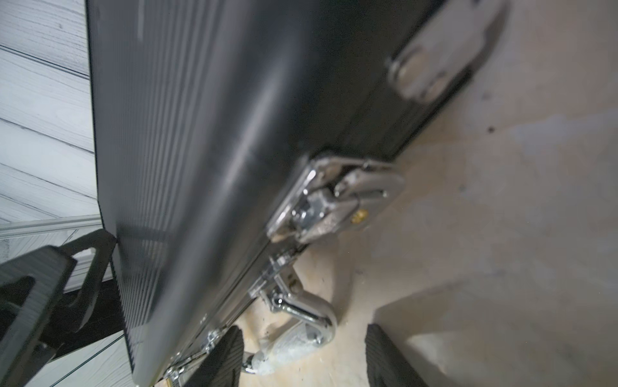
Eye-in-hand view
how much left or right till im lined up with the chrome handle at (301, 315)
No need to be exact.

Left 2 mm.

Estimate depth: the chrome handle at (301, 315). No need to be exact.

Roughly 94 mm.

